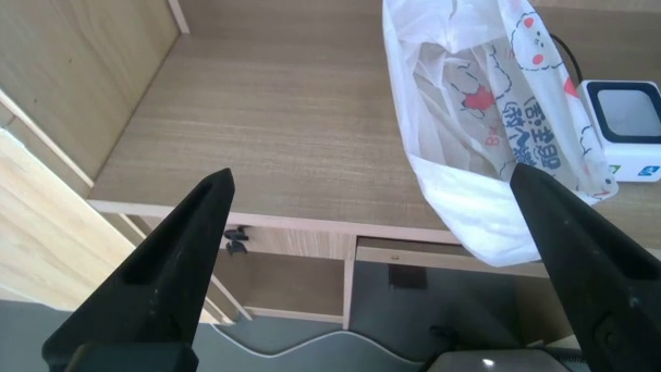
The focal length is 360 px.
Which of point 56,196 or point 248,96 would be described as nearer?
point 56,196

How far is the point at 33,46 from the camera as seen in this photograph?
341mm

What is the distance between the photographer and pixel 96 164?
43.0cm

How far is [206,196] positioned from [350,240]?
37.0 centimetres

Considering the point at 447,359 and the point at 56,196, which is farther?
the point at 447,359

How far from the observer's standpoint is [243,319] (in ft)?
3.305

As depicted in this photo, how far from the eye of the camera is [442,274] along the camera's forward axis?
3.542ft

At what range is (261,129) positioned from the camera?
0.472 meters

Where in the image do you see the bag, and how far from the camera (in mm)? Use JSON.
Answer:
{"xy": [479, 111], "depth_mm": 480}

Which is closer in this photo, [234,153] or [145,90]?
[234,153]

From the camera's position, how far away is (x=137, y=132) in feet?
1.538

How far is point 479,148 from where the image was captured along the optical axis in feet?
1.438

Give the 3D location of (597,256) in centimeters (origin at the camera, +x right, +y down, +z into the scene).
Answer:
(6.3, 1.7, 8.3)

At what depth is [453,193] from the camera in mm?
314

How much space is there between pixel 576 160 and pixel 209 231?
388mm

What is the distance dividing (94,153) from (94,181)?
0.106ft

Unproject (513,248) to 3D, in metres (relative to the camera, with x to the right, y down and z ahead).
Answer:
(0.175, 0.060, 0.339)

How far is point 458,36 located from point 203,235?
509mm
